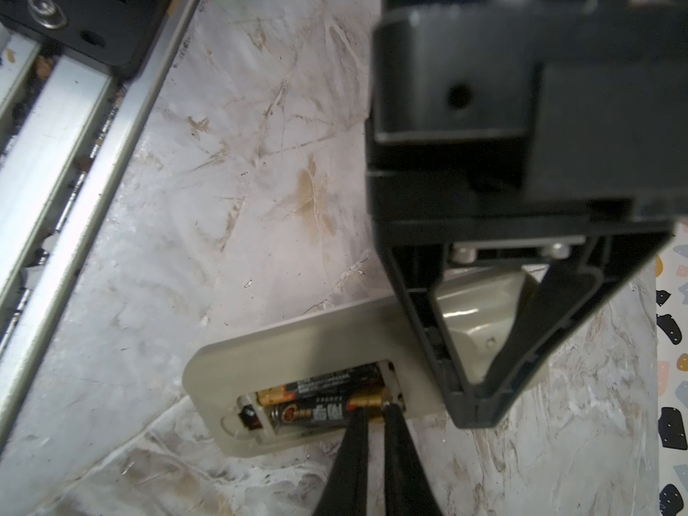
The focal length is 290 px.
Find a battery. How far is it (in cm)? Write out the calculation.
Location: (355, 377)
Opposite edges: (258, 402), (379, 372)
Size in pixels = √((379 − 258)² + (402 − 372)²) = 125 px
Actual size ≈ 4.4 cm
Distance = focal length × actual size ÷ size in pixels = 290 × 4.4 ÷ 125 = 10.2 cm
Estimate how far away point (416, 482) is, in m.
0.064
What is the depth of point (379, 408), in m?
0.101
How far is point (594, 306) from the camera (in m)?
0.075
